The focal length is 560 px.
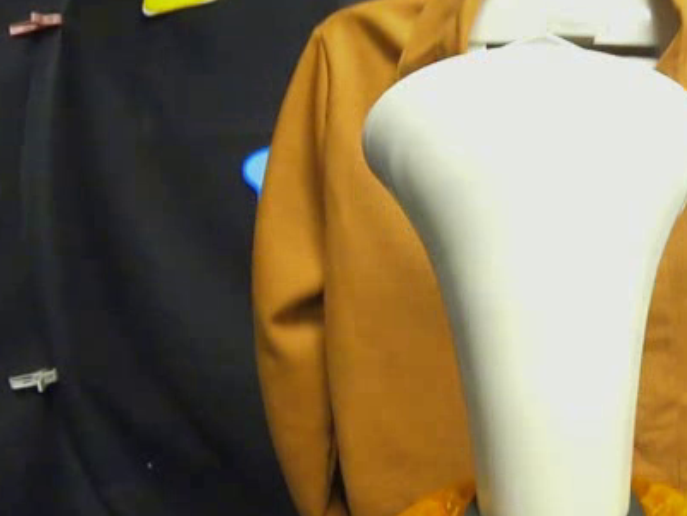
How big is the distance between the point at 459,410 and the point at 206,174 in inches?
22.89

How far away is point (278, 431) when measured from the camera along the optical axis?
0.408 meters

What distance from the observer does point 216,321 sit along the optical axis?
0.828 metres

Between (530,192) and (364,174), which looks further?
(364,174)

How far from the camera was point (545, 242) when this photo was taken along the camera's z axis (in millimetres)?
96

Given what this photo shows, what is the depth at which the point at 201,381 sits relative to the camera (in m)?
0.856

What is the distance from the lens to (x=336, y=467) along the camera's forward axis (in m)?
0.406

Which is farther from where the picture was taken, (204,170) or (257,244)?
(204,170)

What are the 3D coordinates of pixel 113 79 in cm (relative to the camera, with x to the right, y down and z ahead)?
(-41.2, -31.6, 84.3)

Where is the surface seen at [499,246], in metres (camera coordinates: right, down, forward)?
(0.028, -0.002, 0.100)

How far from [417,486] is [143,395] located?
67.2 cm

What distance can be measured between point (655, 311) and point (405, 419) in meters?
0.188

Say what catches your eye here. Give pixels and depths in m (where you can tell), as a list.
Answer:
- garment steamer (549, 283): 0.096 m
- pale hanger (574, 2)
- black cloth wall (136, 247): 0.856 m

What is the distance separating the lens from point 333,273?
375mm

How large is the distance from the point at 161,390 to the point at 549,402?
892 millimetres

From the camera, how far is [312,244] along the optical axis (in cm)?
38.3

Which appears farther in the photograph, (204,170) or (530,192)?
(204,170)

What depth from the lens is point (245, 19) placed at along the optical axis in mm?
779
